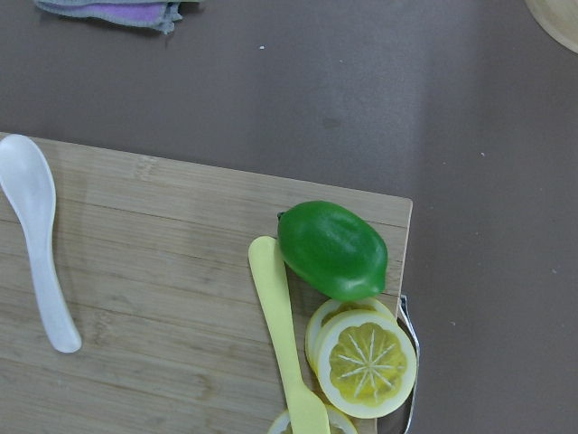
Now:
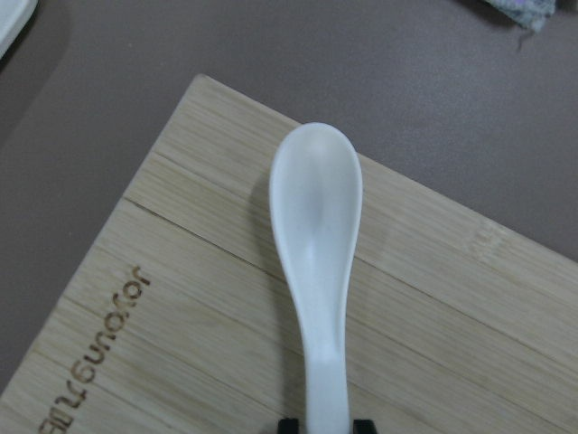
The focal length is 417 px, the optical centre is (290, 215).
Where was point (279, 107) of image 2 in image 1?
[27, 130]
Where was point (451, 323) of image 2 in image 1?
[130, 220]
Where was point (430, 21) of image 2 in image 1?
[108, 48]
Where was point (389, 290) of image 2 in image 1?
[92, 212]
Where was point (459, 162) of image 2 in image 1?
[139, 127]
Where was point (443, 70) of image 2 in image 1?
[121, 75]
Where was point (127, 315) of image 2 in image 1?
out of view
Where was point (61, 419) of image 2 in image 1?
out of view
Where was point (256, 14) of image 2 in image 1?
[4, 80]
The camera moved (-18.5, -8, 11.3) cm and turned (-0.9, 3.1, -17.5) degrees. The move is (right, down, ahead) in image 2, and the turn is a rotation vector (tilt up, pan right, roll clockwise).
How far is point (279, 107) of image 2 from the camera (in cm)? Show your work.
Same point in image 1: (27, 130)
Lens distortion: small
Corrected for the turn = (27, 130) rotated by (0.9, -3.1, 17.5) degrees = (34, 38)
Parallax in x = 34 - 279 = -245 px
Pixels from centre = 34 - 290 = -256 px
Depth = (focal length * move right - pixels from centre * move ahead) / parallax = (417 * (-18.5) - (-256) * 11.3) / (-245) = (-7714.5 - (-2892.8)) / (-245) = -4821.7 / (-245) = 19.7 cm
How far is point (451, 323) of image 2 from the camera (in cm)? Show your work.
Same point in image 1: (130, 220)
Lens distortion: small
Corrected for the turn = (130, 220) rotated by (0.9, -3.1, 17.5) degrees = (111, 161)
Parallax in x = 111 - 451 = -340 px
Pixels from centre = 111 - 290 = -179 px
Depth = (focal length * move right - pixels from centre * move ahead) / parallax = (417 * (-18.5) - (-179) * 11.3) / (-340) = (-7714.5 - (-2022.7)) / (-340) = -5691.8 / (-340) = 16.7 cm
